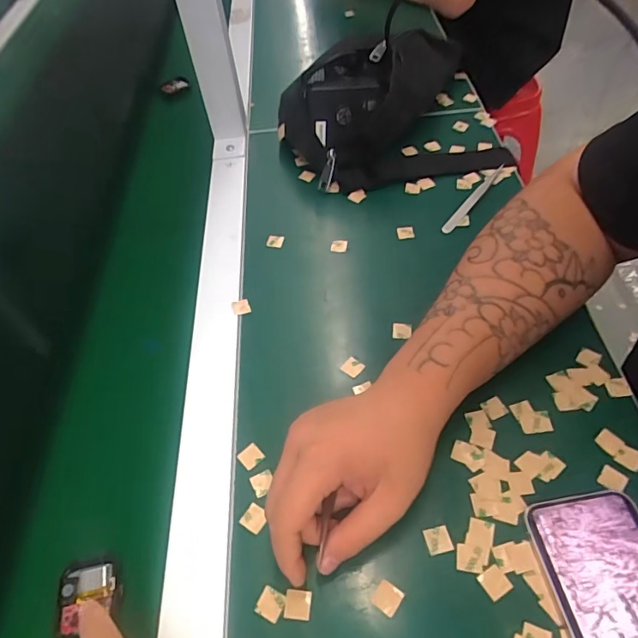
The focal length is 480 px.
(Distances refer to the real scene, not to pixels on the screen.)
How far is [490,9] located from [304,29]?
35.3cm

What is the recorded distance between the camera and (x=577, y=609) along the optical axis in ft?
0.906

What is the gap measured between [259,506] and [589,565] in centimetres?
20.7

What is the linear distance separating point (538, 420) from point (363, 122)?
34.6 cm

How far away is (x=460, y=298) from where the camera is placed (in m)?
0.358

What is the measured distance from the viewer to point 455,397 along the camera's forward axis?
1.049 feet

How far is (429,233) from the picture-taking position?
1.594 ft

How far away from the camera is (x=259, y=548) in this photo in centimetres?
31.3

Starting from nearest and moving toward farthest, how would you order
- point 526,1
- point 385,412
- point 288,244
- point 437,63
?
point 385,412, point 288,244, point 437,63, point 526,1

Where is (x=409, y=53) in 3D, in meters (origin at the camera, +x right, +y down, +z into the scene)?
(0.105, -0.309, 0.564)

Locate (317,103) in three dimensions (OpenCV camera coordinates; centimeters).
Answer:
(-0.1, -22.4, 50.4)

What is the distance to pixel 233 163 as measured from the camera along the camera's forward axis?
0.577 meters

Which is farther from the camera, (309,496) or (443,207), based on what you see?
(443,207)

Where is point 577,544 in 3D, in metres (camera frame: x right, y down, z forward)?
(0.158, 0.139, 0.297)

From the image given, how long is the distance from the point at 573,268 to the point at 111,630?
378 mm

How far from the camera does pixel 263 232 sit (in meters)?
0.492

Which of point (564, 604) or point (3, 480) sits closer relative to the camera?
point (564, 604)

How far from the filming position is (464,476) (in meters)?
0.334

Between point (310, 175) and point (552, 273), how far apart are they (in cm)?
29.8

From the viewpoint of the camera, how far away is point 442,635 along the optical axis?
276mm

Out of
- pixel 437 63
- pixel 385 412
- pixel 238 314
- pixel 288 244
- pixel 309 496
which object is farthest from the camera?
pixel 437 63

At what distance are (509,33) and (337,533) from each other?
104.3cm

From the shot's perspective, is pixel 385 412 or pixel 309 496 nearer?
pixel 309 496
